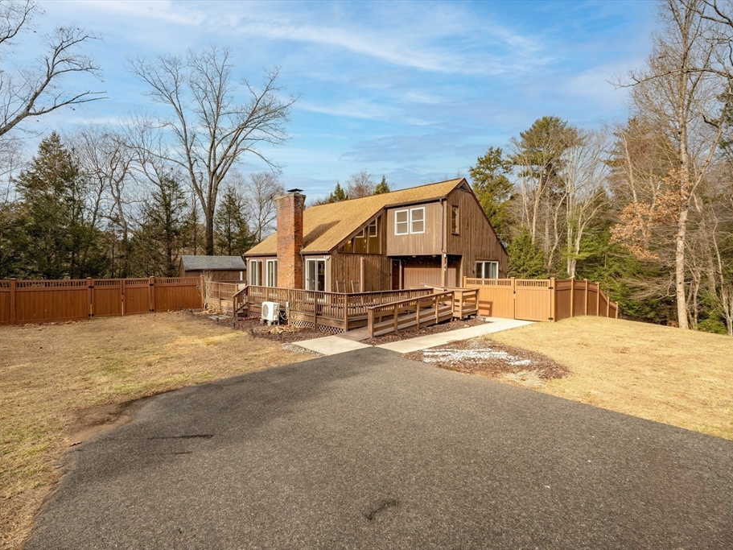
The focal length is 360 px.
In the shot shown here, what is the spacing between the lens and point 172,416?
5647 mm

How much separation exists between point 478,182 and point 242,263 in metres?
25.4

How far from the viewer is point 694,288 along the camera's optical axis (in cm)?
2123

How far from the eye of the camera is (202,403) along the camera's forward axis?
6230 millimetres

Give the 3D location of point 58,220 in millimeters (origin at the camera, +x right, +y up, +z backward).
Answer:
(-17999, 3198, -21536)

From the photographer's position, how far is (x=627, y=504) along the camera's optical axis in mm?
3403

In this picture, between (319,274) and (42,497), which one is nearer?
(42,497)

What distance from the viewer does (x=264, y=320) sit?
15.0 metres

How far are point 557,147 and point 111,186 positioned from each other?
3926 cm

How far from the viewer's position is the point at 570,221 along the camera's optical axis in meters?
29.7

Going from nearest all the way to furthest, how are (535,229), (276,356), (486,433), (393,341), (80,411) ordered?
(486,433), (80,411), (276,356), (393,341), (535,229)

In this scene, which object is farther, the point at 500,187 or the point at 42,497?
the point at 500,187

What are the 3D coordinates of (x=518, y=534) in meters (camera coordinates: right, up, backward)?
(1.26, -2.14, -2.99)

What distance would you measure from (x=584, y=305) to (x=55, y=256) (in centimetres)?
2951

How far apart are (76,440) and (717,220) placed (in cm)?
2420

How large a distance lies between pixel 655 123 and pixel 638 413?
2006 cm

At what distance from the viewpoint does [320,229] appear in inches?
818

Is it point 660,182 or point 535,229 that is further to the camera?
point 535,229

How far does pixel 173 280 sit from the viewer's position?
2095 centimetres

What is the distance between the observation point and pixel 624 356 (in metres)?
9.53

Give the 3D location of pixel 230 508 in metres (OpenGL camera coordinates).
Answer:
(-1.25, -2.15, -3.37)

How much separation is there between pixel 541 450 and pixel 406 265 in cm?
1668

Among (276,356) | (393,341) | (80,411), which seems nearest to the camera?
(80,411)
